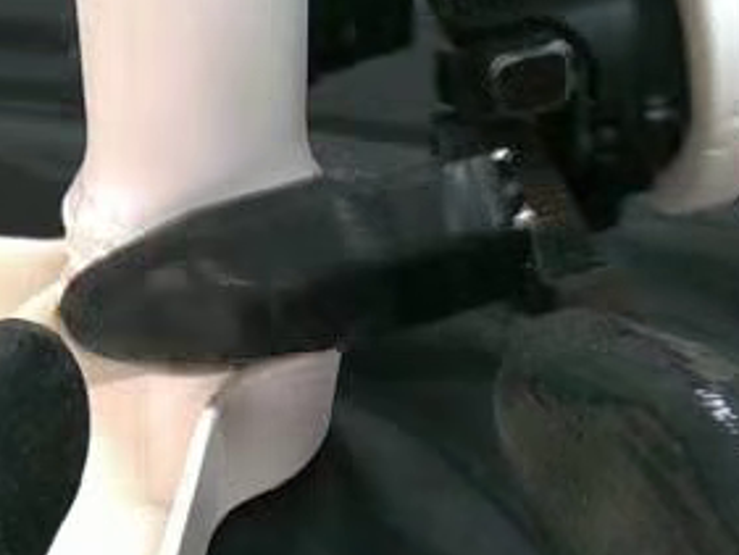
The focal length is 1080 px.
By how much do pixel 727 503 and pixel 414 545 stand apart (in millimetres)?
149

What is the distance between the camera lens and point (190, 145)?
0.602 feet

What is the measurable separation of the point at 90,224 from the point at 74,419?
104 millimetres

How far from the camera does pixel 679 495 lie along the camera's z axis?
74mm

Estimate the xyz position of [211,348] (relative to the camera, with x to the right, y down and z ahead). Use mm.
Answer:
(-26, 12, 172)

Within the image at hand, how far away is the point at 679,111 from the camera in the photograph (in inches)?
6.97

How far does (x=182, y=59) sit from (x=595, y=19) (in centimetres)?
6.5

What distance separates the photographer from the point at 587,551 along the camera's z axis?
0.085m

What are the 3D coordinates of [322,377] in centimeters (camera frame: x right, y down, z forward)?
(-1.0, 1.9, 20.8)

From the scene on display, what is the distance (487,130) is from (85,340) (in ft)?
0.248

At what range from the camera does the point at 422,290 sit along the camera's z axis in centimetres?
17.0

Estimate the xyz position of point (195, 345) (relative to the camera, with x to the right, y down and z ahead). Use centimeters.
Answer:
(-2.8, 1.1, 17.1)

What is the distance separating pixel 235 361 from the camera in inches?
6.94

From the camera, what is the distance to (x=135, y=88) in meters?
0.181

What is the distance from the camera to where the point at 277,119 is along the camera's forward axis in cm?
18.9

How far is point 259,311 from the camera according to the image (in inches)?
6.51

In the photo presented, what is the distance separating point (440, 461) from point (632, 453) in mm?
156
